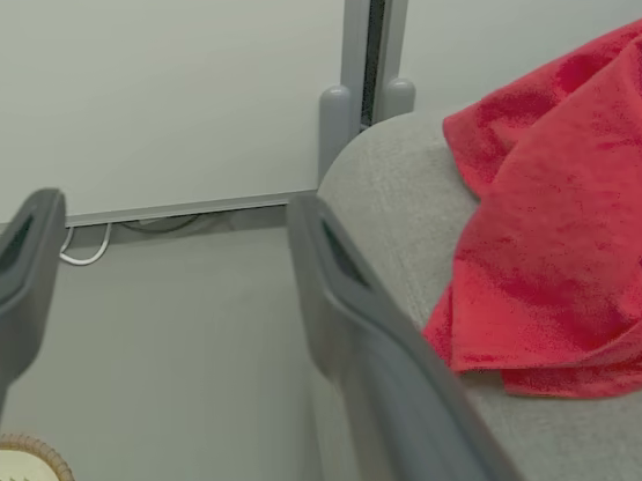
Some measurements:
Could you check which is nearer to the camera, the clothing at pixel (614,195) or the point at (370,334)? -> the point at (370,334)
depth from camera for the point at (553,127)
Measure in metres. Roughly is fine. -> approx. 0.27 metres
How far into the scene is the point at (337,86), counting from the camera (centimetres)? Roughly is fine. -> approx. 72 centimetres
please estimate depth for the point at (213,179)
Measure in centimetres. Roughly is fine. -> approx. 77 centimetres
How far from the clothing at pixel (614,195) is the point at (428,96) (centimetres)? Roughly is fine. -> approx. 54 centimetres
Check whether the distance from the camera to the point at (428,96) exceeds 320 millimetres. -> yes
